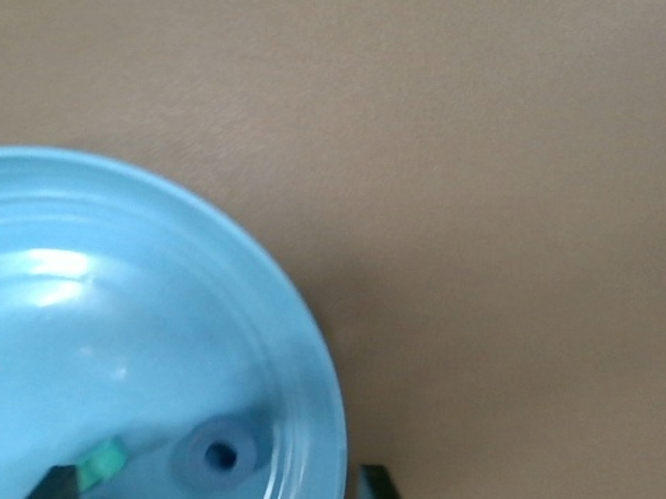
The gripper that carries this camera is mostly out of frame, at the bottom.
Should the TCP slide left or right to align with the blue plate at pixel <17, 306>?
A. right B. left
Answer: B. left
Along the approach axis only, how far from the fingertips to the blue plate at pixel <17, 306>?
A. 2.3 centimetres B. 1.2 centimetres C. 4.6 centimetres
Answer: A. 2.3 centimetres
